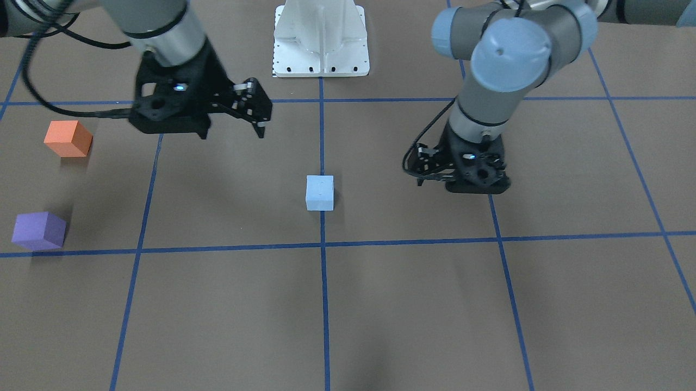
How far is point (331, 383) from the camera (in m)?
0.722
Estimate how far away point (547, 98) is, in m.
1.036
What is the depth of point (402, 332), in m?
0.765
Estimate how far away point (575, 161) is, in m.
0.961
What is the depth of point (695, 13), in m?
0.617
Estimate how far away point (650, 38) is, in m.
1.154
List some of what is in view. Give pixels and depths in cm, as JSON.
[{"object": "orange foam block", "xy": [67, 138], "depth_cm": 84.1}]
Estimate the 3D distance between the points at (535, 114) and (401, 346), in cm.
70.8
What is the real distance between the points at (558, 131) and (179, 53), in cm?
95.6
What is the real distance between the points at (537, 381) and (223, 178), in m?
0.798
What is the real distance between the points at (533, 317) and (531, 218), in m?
0.230
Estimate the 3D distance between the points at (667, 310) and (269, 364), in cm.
84.9
